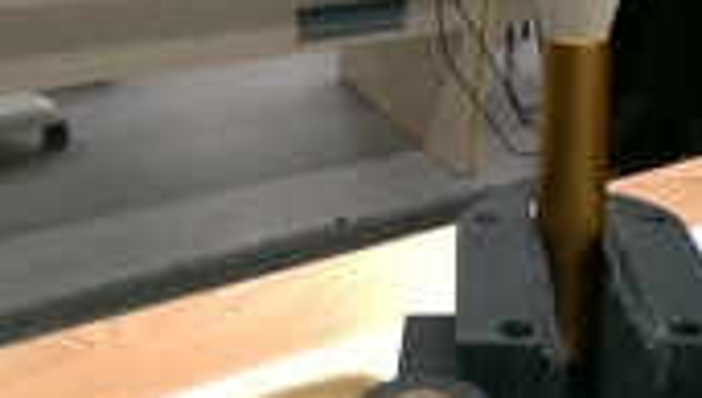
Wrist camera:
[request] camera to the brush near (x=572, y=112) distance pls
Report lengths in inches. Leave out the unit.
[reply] 3.7
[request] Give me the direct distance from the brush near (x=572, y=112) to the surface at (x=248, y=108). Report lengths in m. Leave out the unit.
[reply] 2.048
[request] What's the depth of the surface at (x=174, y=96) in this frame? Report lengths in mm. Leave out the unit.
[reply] 2164
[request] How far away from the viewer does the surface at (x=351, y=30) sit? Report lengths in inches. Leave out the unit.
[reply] 63.0
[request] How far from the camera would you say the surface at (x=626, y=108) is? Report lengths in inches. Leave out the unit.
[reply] 62.4
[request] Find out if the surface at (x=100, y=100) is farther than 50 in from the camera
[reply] yes
